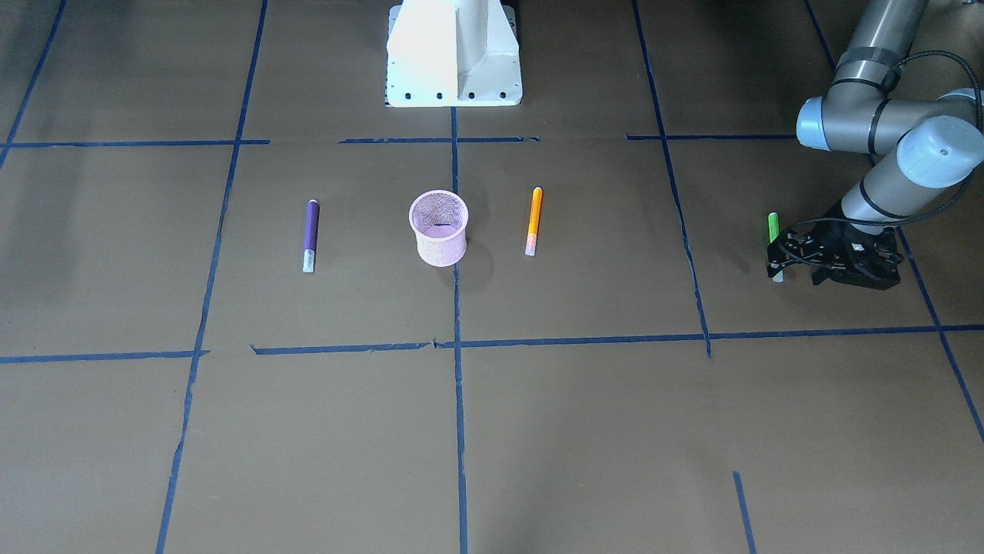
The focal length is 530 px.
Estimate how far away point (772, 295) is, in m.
0.892
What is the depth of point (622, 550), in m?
0.727
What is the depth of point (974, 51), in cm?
116.4
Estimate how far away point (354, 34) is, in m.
1.096
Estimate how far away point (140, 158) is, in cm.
95.4
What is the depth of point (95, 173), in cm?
93.5
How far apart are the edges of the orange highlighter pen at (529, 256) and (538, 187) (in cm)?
13.0
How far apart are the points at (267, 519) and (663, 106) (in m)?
0.990
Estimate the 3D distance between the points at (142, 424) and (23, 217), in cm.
43.6
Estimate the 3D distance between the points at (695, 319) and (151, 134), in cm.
101.9
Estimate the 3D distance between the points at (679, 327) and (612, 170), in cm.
31.6
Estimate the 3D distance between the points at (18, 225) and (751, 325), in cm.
122.5
